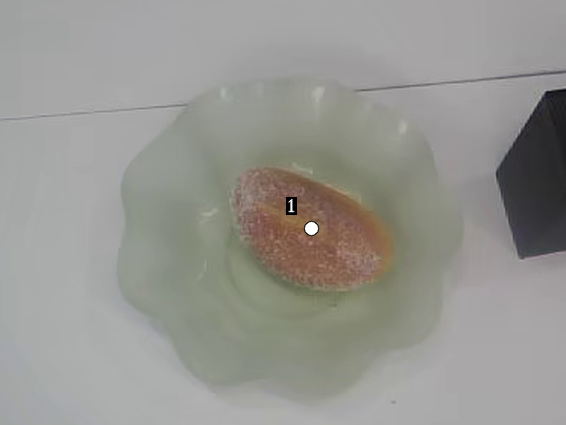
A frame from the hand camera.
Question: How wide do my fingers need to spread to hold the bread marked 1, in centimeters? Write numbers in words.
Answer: seven centimetres

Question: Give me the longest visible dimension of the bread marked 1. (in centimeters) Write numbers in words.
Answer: eleven centimetres

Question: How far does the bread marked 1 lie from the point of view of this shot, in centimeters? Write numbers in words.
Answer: forty-seven centimetres

